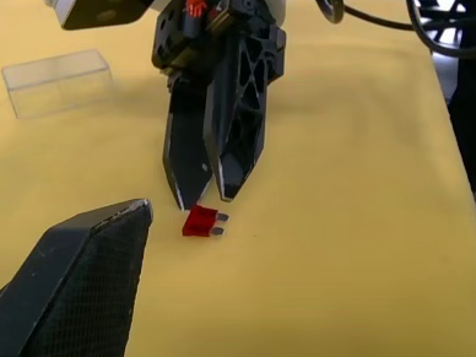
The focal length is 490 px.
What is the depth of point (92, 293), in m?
0.071
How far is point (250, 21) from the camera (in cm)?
22.5
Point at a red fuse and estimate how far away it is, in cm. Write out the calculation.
Pixel: (201, 221)
Edge pixels: (187, 219), (223, 228)
Size in the image = sqrt((223 - 187)^2 + (228 - 219)^2) = 37 px
True size: about 1.7 cm
Distance = focal length * true size / size in the image = 490 * 1.7 / 37 = 22.5 cm
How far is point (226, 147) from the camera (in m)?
0.218
